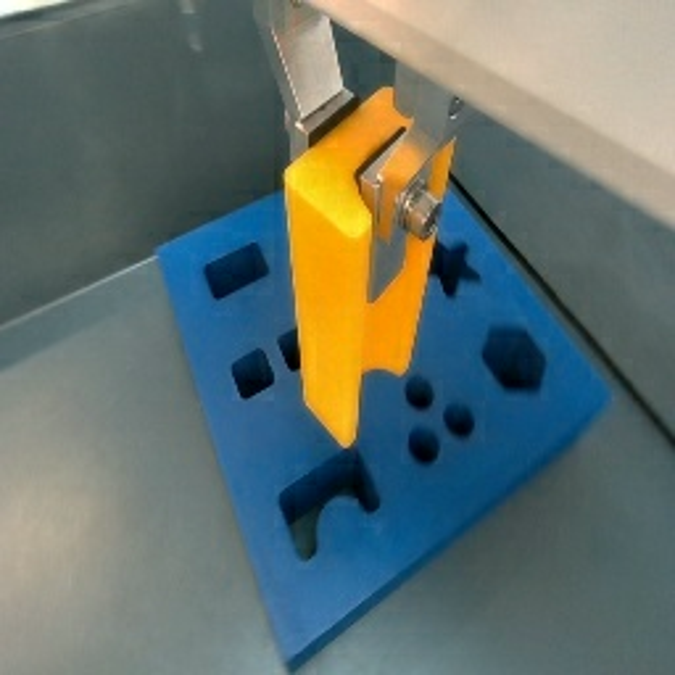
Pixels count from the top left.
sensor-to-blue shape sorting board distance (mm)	257
